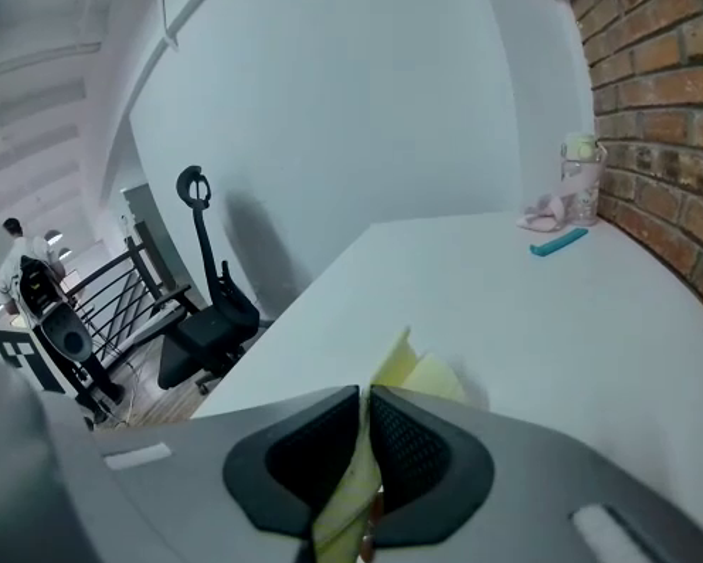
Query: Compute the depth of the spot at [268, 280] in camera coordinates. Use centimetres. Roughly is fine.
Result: 130 cm
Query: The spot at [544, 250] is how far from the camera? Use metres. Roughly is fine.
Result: 0.25 m
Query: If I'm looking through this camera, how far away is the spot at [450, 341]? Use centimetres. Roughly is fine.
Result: 19 cm
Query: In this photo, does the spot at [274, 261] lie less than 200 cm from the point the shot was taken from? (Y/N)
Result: Y
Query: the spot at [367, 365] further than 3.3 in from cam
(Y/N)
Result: Y
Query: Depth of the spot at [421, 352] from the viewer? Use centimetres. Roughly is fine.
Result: 19 cm
